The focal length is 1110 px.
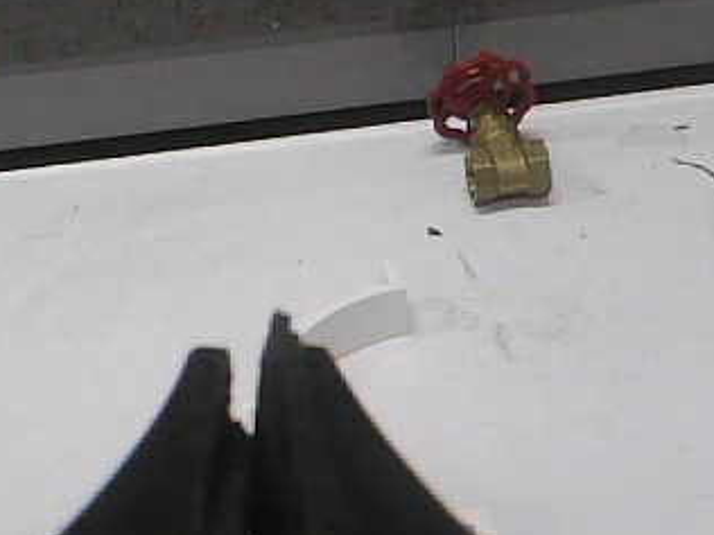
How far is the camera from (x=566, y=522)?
1.118 ft

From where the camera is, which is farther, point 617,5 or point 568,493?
point 617,5

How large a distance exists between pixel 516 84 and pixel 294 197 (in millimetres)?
120

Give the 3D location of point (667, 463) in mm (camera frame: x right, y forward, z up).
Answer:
(95, 359, -60)

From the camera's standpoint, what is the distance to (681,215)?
0.48m

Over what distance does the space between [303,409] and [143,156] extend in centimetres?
48.2

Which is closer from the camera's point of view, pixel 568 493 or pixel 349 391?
pixel 349 391

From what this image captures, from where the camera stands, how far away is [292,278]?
46.1 centimetres

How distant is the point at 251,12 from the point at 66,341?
0.651 feet

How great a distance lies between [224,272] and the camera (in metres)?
0.47

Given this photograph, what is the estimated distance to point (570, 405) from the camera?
1.259ft

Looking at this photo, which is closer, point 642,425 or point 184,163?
point 642,425

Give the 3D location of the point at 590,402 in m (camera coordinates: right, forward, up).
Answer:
(0.077, 0.384, -0.045)

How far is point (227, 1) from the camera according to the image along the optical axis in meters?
0.53

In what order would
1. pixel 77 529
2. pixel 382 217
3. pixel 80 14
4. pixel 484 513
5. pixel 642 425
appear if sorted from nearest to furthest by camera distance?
pixel 77 529, pixel 484 513, pixel 642 425, pixel 382 217, pixel 80 14

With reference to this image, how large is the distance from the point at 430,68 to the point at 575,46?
7.4 cm

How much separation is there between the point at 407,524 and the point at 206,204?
442mm

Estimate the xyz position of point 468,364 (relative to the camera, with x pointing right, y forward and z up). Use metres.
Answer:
(0.040, 0.407, -0.034)

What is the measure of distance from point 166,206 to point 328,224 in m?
0.08

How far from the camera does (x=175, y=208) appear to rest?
1.704 feet

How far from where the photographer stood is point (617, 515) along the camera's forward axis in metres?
0.34

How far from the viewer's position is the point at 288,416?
10.5 cm

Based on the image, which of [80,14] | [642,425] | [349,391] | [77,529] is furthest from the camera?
[80,14]
